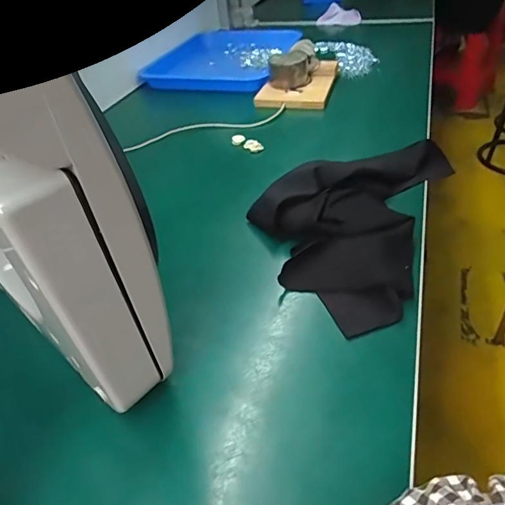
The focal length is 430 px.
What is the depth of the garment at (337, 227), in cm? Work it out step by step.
Edge pixels: (431, 141), (346, 338)
Actual span ~ 25.7 cm
Apparent span = sqrt((431 - 346)**2 + (338 - 141)**2) = 215 px
Distance = focal length * actual span / apparent span = 430 * 25.7 / 215 = 51.4 cm
